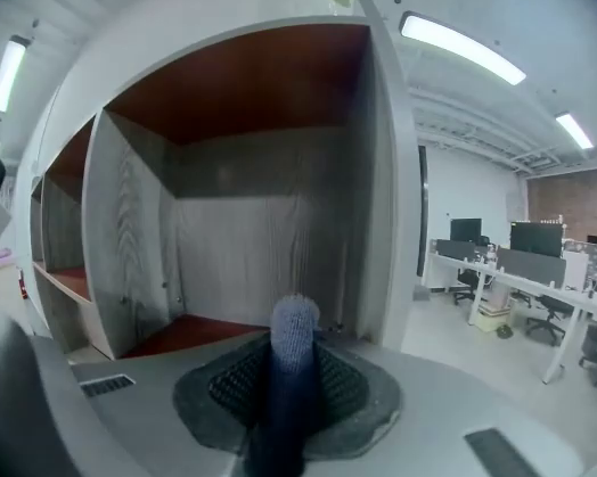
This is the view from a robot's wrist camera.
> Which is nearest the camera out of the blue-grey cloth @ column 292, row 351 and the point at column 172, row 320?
blue-grey cloth @ column 292, row 351
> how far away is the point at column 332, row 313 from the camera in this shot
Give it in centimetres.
21.1
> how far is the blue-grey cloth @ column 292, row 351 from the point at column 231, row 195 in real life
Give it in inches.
7.6
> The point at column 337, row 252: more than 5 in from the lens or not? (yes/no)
Yes.
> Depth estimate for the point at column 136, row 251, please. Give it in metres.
0.155
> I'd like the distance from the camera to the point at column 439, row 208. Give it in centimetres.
245.7
